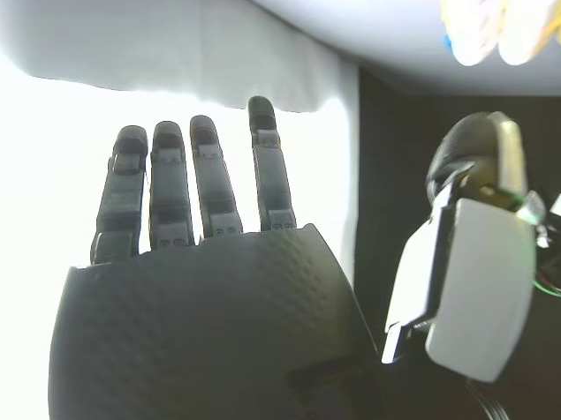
How far back from the lens is pixel (162,97)?
=> Approx. 14.1 in
So how far is pixel (154,81) from pixel (224,104)?
=> Approx. 3.9 in
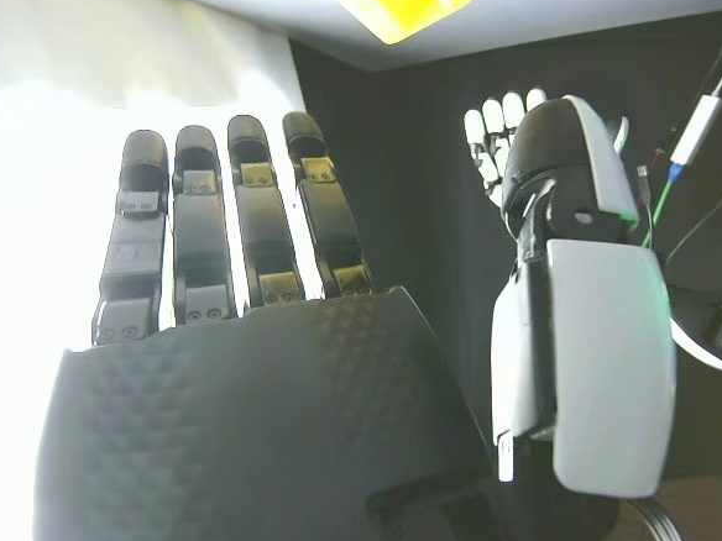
How far back from the lens is pixel (160,53)?
=> Approx. 18.0 in
So how far is pixel (26,156) from pixel (160,53)?
=> Approx. 7.9 in
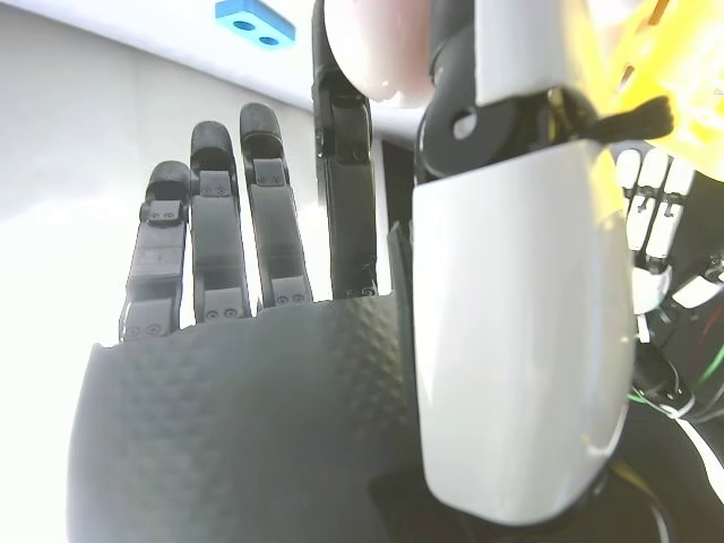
How far back from the lens is pixel (304,113)?
=> Approx. 19.3 in
So how far is pixel (71,316) from pixel (33,244)?
=> Approx. 2.5 in
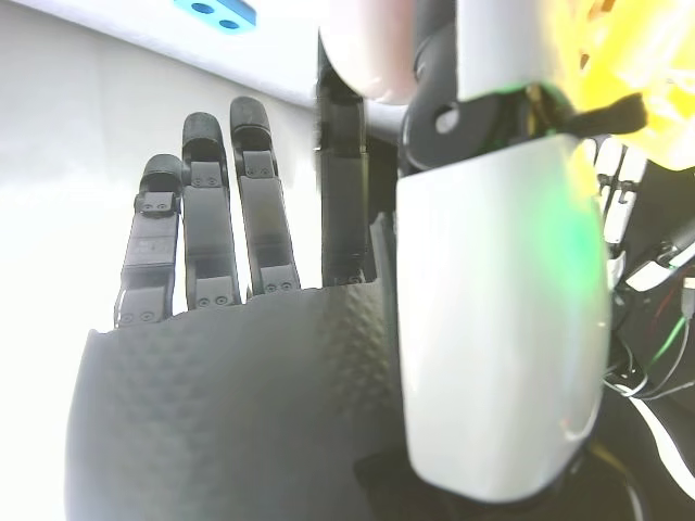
How far back from the lens is pixel (29,164)?
=> Approx. 10.9 in
So how far is pixel (97,251) from pixel (30,330)?
=> Approx. 3.4 in
